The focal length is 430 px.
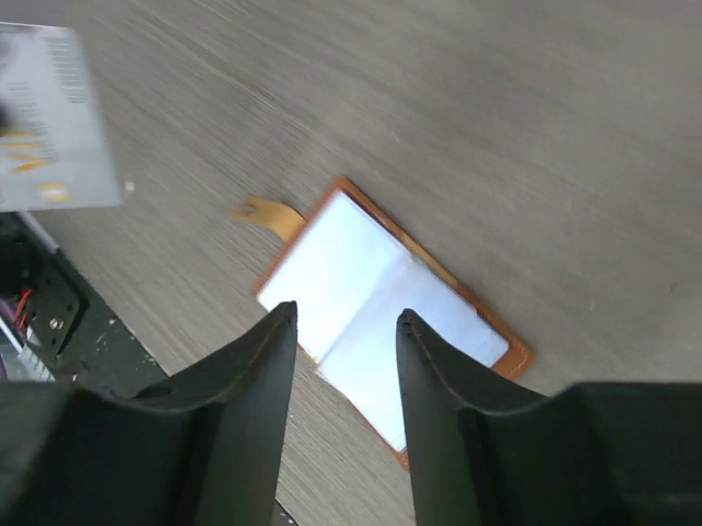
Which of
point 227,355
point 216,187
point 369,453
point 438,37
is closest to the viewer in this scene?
point 227,355

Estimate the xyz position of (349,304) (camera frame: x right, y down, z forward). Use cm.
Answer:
(-0.2, 2.6, 26.5)

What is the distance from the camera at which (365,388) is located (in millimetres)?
261

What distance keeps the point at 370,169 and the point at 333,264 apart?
0.209 ft

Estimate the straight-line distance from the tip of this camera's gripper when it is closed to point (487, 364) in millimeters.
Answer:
120

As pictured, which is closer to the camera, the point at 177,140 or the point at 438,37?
the point at 438,37

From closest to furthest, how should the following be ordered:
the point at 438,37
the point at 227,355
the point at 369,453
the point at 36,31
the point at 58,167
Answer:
1. the point at 227,355
2. the point at 36,31
3. the point at 58,167
4. the point at 438,37
5. the point at 369,453

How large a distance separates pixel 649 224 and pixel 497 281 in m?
0.077

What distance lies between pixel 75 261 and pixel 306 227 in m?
0.256

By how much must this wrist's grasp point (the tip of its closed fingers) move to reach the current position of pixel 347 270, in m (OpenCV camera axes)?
(-0.001, -0.013, 0.116)

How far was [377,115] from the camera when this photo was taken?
267 mm

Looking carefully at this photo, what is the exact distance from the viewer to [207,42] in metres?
0.326

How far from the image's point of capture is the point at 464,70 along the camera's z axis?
24.3 centimetres

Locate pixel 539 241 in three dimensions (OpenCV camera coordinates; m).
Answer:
(0.099, -0.011, 0.227)

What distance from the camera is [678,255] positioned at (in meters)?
0.201

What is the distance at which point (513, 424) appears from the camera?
1.77 inches

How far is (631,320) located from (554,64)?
137 mm

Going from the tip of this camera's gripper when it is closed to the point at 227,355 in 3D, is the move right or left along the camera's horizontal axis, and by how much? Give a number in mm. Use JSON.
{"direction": "left", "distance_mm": 25}

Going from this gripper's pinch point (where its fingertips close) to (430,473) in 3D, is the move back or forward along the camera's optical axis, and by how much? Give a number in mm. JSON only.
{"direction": "back", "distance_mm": 70}

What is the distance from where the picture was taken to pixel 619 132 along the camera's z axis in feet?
0.692

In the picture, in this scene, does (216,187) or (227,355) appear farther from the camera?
(216,187)

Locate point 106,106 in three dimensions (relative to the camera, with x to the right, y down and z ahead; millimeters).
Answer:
(-218, -138, 377)

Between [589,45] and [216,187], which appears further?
[216,187]

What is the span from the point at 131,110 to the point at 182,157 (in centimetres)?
7.7

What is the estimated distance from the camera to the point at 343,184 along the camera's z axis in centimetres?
27.4

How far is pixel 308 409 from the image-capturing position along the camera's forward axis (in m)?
0.289

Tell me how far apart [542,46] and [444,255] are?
0.403 feet
